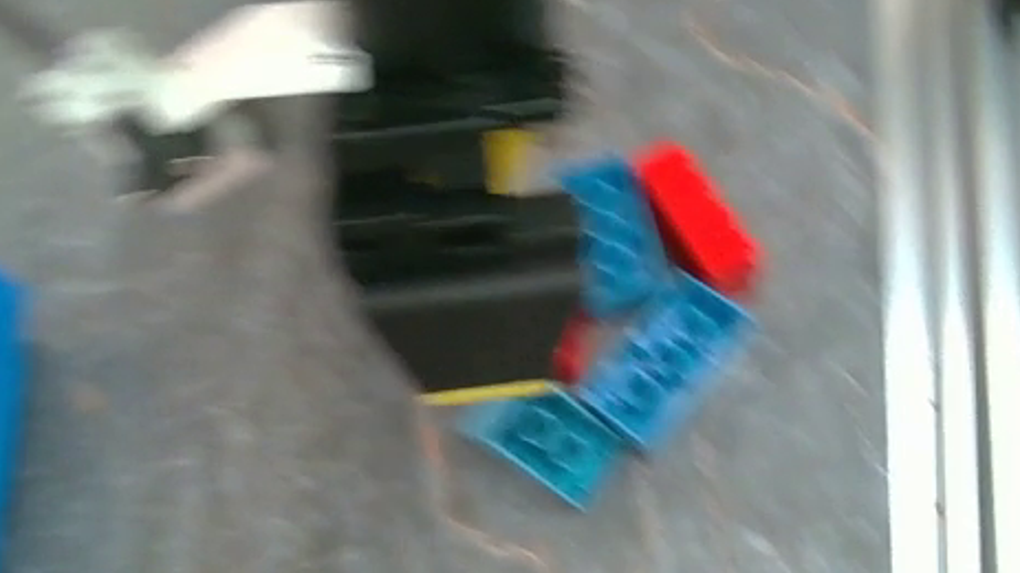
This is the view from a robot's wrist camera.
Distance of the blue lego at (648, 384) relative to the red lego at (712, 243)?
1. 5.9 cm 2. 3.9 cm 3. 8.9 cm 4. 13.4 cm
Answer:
1.
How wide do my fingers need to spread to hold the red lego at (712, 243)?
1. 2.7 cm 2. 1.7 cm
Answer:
1.
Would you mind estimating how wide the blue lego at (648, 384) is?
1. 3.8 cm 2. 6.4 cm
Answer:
1.
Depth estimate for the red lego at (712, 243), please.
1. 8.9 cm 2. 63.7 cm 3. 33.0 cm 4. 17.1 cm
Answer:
3.
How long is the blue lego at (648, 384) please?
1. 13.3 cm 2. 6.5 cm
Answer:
2.
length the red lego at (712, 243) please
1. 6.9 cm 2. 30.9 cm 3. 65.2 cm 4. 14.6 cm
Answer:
1.
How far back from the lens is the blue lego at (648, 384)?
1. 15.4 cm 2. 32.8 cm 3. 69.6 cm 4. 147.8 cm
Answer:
2.
